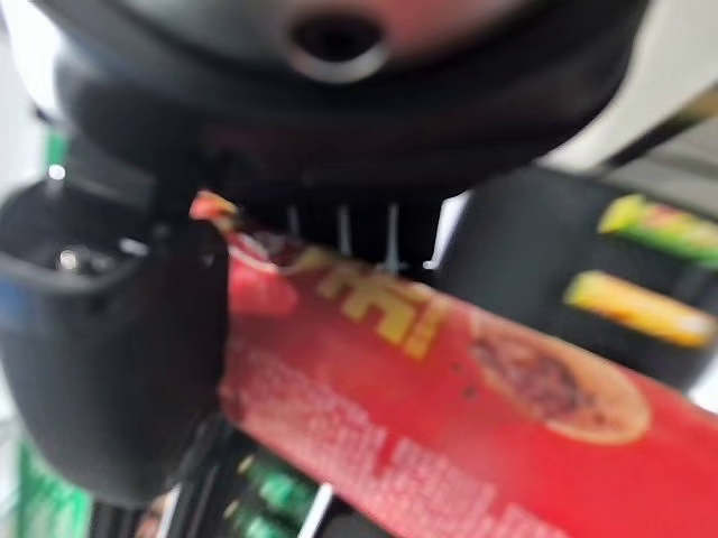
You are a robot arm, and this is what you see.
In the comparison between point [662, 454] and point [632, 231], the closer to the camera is point [662, 454].
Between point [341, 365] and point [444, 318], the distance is 3 cm.
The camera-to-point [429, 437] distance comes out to 7 cm.
